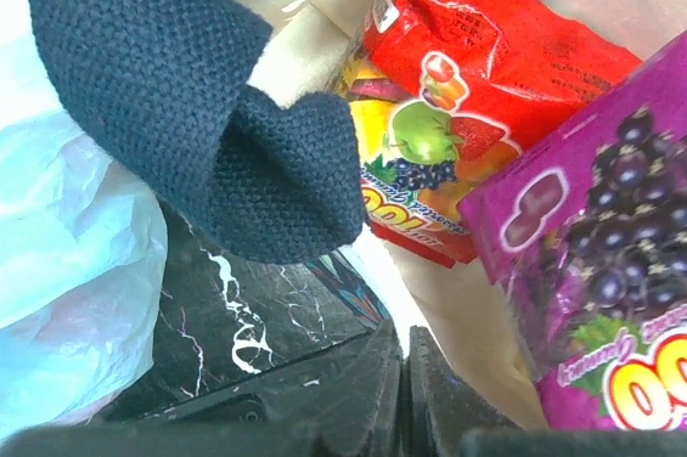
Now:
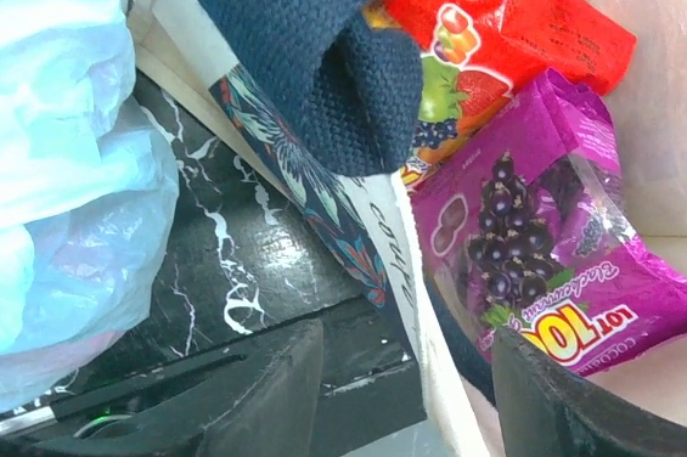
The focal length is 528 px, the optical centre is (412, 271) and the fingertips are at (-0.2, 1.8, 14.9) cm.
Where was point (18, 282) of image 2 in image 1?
out of view
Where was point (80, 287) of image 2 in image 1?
[63, 365]
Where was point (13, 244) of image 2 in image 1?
out of view
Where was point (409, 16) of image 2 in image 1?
[392, 65]
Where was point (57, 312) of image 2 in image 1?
[39, 394]
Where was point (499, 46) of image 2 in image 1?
[489, 93]
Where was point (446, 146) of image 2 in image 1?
[446, 188]
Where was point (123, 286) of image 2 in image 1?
[108, 359]
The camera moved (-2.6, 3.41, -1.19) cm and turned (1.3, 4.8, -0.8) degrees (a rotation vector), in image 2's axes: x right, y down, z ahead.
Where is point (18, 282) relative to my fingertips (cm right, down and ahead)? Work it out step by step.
Match in image 1: out of view, so can't triangulate
Estimated depth ≈ 13.6 cm
Right of the camera ≈ -10.3 cm
Down from the camera ≈ 0.3 cm
From the fingertips = (right, down, depth) − fingertips = (-10.3, 0.3, 13.6) − (-0.2, 1.8, 14.9) = (-10.1, -1.5, -1.3) cm
Between the fingers? no
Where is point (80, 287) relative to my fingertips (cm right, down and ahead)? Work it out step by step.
Match in image 1: (63, 365)
Lens distortion: small
Corrected for the turn = (63, 365) rotated by (-1.3, -4.8, 0.8) degrees = (-8, 378)
Parallax in y = 378 − 287 = 91 px
Pixels from centre = 378 − 271 = 107 px
Depth = (focal length × move down − pixels from centre × move ahead) ÷ parallax = (528 × 3.41 − 107 × (-1.19)) ÷ 91 = (1800.48 − (-127.33)) ÷ 91 = 1927.81 ÷ 91 = 21.2 cm
Right of the camera ≈ -13.5 cm
Down from the camera ≈ 0.7 cm
From the fingertips = (right, down, depth) − fingertips = (-13.5, 0.7, 21.2) − (-0.2, 1.8, 14.9) = (-13.3, -1.1, 6.3) cm
Between the fingers? no
